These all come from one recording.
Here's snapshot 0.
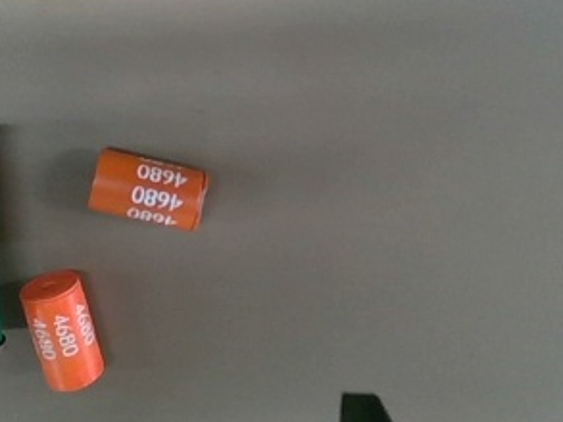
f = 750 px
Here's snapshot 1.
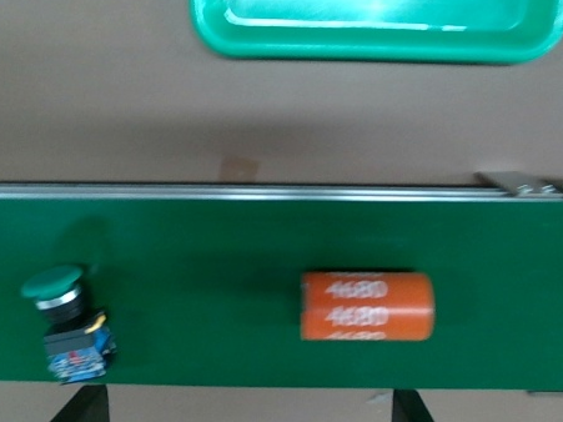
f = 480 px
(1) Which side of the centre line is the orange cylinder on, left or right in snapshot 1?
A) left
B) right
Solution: B) right
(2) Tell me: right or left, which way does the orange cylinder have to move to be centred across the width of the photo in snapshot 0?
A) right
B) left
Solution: A) right
